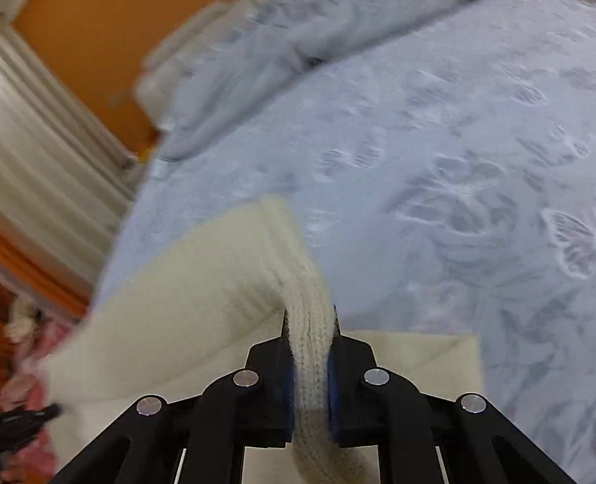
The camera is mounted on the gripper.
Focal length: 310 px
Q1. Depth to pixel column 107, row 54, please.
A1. 1562 millimeters

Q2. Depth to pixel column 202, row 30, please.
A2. 1421 millimeters

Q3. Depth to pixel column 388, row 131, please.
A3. 456 millimeters

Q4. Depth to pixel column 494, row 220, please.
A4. 263 millimeters

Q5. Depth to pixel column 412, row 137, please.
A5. 414 millimeters

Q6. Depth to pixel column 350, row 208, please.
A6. 398 millimeters

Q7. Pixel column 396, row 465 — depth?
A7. 48 millimeters

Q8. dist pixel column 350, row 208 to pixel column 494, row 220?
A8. 185 millimeters

